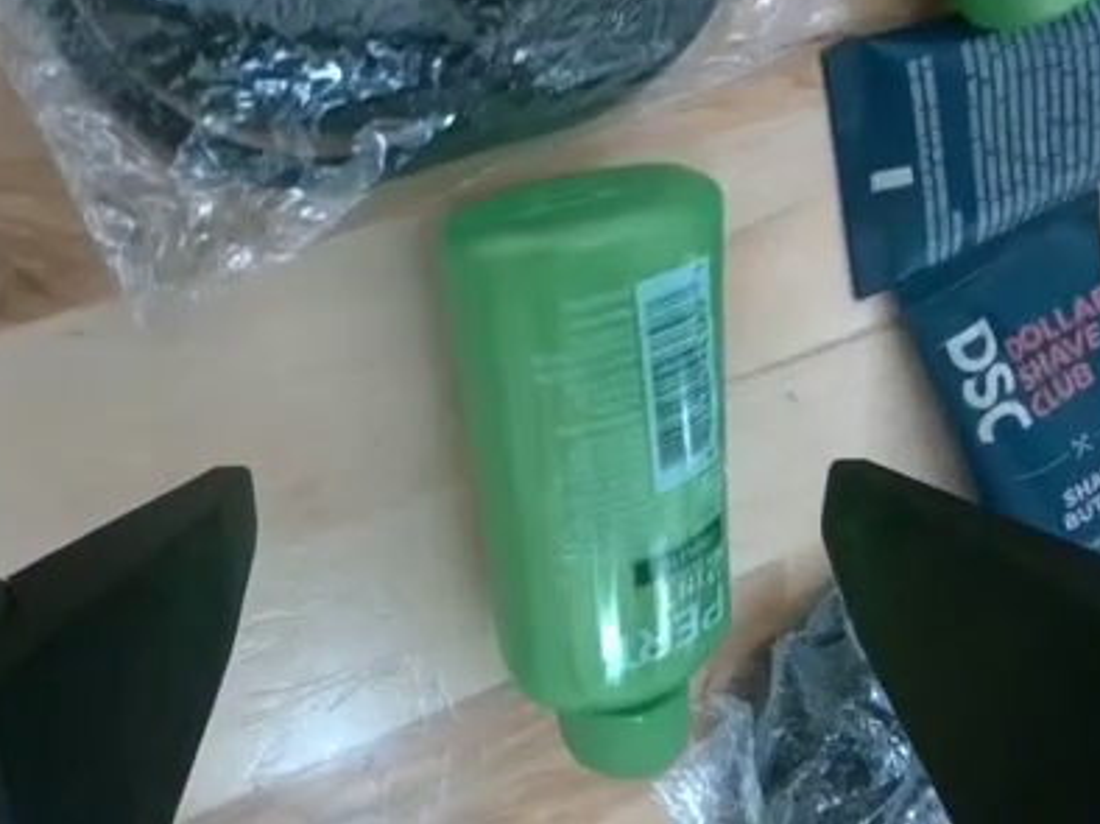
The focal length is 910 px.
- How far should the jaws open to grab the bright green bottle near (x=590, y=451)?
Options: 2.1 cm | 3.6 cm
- 3.6 cm
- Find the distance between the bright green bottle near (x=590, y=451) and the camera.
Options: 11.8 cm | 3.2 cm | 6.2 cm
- 11.8 cm
